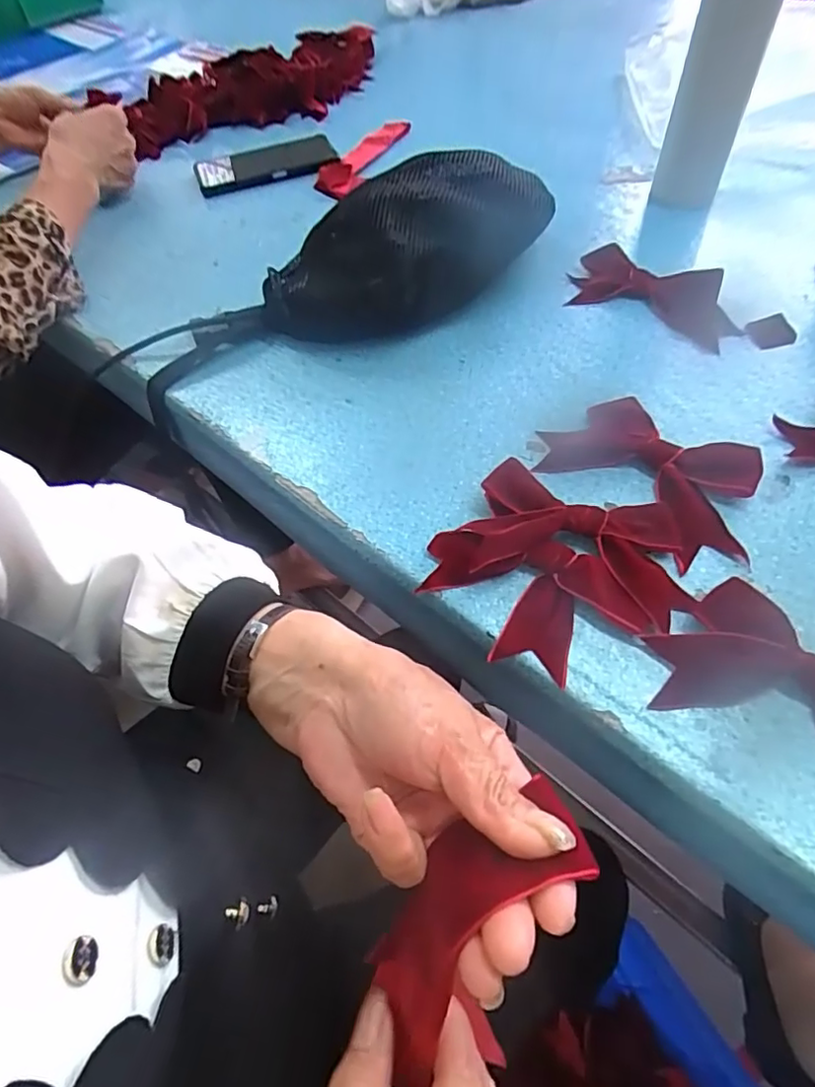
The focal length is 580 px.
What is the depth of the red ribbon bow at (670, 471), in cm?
38.6
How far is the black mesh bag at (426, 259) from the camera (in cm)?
50.6
